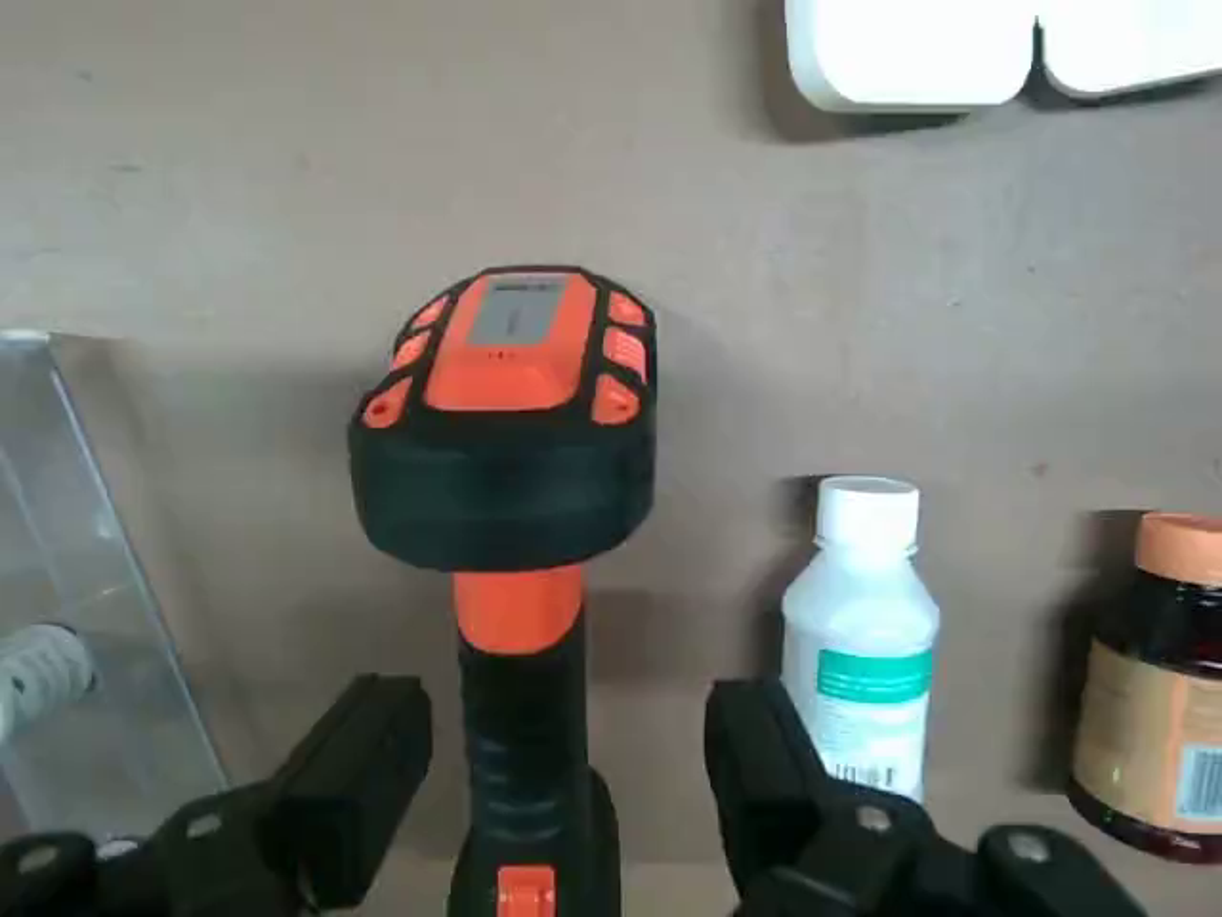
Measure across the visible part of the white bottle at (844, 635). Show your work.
True size ~ 4.3 cm
Endpoints: (783, 630), (935, 643)
Size in the image = sqrt((935 - 783)**2 + (643 - 630)**2) = 153 px
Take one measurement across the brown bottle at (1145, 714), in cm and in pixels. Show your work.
True size ~ 10.0 cm
Endpoints: (1145, 514), (1145, 851)
Size in the image = 851 - 514 = 337 px
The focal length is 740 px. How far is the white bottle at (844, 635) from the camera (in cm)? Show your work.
Depth = focal length * true size / size in the image = 740 * 4.3 / 153 = 20.8 cm
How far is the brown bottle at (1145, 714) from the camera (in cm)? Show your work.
Depth = focal length * true size / size in the image = 740 * 10.0 / 337 = 22.0 cm
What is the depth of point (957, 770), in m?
0.26
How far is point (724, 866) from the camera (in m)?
0.27
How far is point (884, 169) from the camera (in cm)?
22.3
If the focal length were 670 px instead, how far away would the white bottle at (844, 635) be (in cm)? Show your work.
Depth = focal length * true size / size in the image = 670 * 4.3 / 153 = 18.8 cm
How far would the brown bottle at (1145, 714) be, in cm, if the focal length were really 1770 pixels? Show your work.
Depth = focal length * true size / size in the image = 1770 * 10.0 / 337 = 52.5 cm
